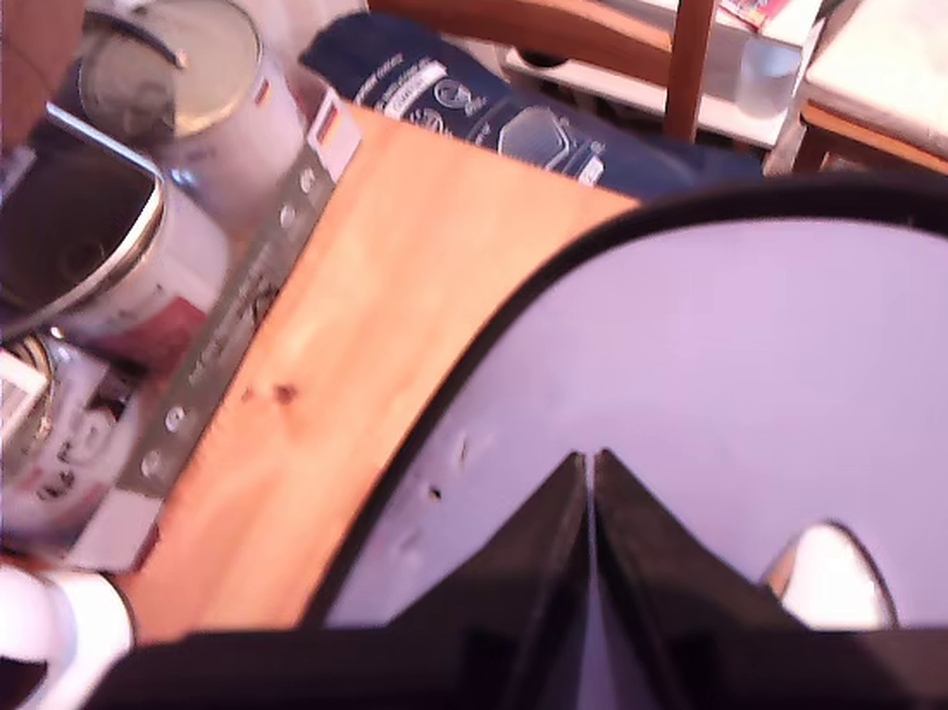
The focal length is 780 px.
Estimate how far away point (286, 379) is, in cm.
47.0
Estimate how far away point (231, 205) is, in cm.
44.2
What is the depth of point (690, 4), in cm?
63.4
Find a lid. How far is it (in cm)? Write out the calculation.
Pixel: (143, 99)
Opposite edges: (86, 111), (254, 27)
Size in pixels = sqrt((254 - 86)^2 + (111 - 27)^2) = 188 px
Physical size: about 9.6 cm
Depth = focal length * physical size / size in pixels = 780 * 9.6 / 188 = 39.8 cm
